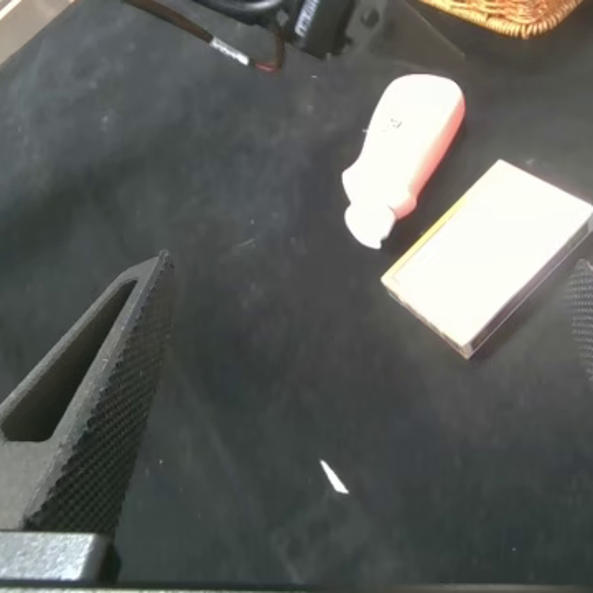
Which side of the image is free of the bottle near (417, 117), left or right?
left
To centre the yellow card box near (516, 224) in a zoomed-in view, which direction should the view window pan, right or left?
right
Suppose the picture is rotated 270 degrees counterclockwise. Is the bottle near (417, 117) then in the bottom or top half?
bottom
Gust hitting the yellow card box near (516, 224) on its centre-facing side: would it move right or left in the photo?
right
